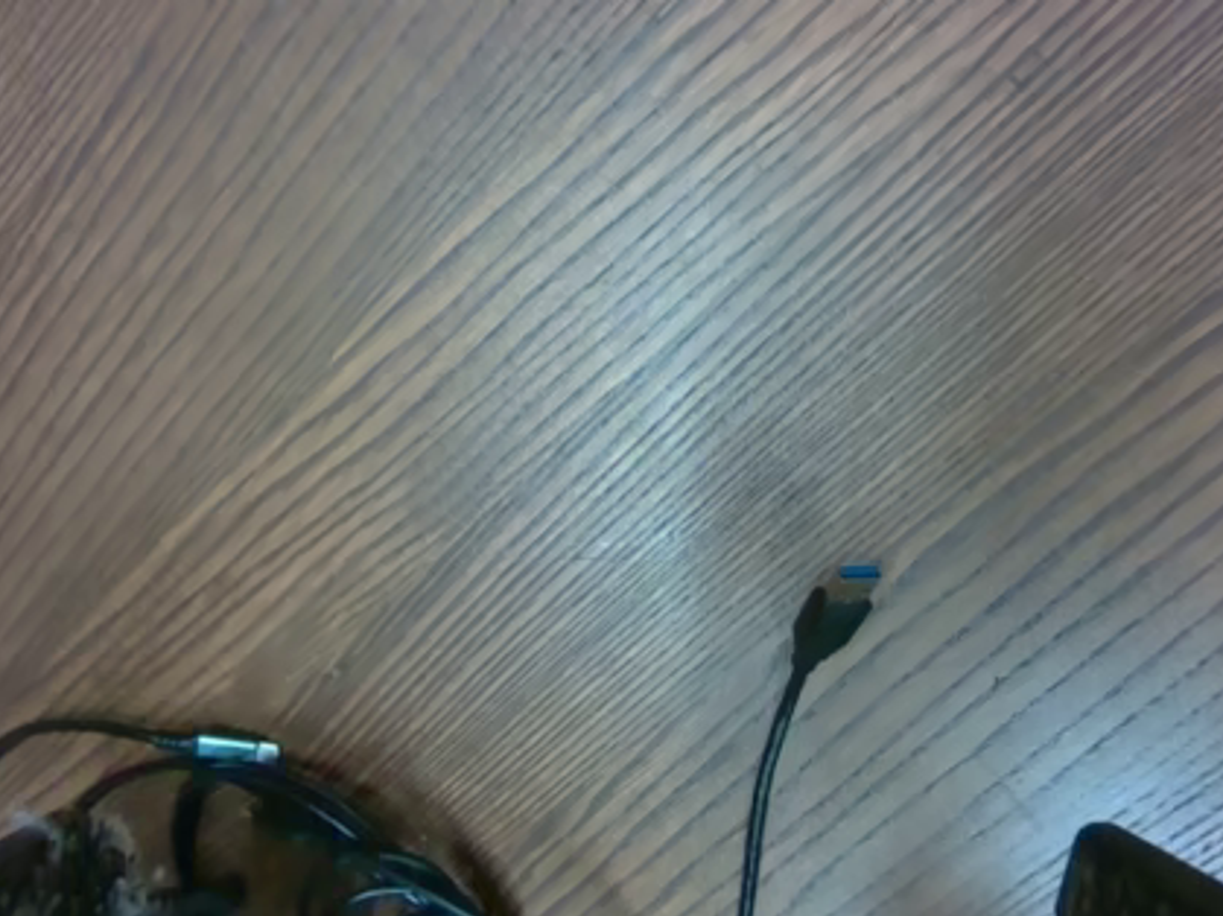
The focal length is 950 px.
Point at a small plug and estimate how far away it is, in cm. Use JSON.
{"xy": [836, 608], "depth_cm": 28.3}
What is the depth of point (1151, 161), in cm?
25.7
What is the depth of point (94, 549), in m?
0.346
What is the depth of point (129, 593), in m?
0.346
